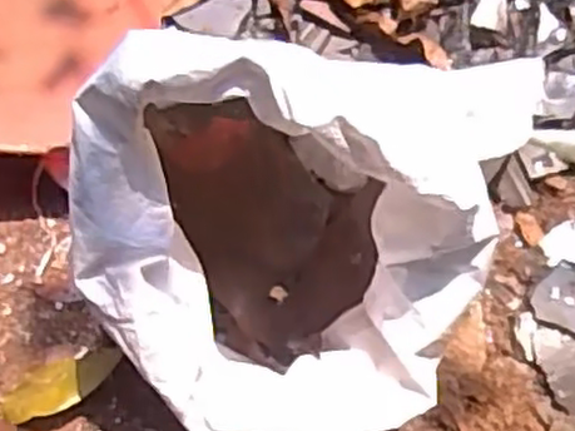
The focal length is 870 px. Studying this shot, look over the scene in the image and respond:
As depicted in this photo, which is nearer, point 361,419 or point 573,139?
point 361,419

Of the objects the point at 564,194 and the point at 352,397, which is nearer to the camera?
the point at 352,397

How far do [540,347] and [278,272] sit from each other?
0.212 meters

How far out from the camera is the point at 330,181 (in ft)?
2.258

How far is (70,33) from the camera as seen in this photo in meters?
0.798

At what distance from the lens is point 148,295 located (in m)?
0.499

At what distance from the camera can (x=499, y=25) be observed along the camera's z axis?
2.651ft

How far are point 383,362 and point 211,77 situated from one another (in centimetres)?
26.4

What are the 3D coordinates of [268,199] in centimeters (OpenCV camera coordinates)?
(-1.4, -1.1, 63.6)

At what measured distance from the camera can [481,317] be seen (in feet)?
2.309

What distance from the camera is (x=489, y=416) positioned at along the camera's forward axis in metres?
0.639

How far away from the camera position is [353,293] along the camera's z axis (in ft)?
2.192

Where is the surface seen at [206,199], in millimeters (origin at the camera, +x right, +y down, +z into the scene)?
(-60, -11, 641)

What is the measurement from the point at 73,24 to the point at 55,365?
32.3 centimetres

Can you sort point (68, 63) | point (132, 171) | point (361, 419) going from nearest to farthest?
1. point (132, 171)
2. point (361, 419)
3. point (68, 63)

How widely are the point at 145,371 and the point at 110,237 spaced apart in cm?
8.9

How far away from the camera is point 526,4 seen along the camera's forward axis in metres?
0.814

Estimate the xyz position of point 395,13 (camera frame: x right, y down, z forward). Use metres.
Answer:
(0.097, -0.182, 0.814)

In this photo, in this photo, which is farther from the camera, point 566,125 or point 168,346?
point 566,125

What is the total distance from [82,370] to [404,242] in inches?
10.75

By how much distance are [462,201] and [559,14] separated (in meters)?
0.389

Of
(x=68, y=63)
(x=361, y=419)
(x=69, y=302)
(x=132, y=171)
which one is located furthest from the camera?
(x=68, y=63)

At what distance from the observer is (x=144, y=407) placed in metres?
0.676
